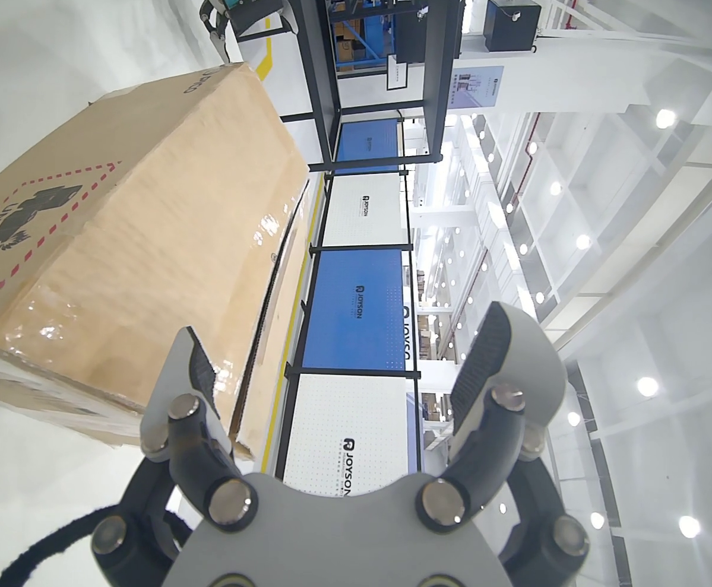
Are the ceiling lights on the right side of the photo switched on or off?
Switched on
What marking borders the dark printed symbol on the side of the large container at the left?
A dashed red line borders the dark printed symbol.
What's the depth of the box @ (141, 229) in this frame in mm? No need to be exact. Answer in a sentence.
I'd say 145 millimeters.
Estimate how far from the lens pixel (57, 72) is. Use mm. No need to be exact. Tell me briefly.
Estimated at 229 millimeters.
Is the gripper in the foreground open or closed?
The gripper is open, with its two fingers spread apart.
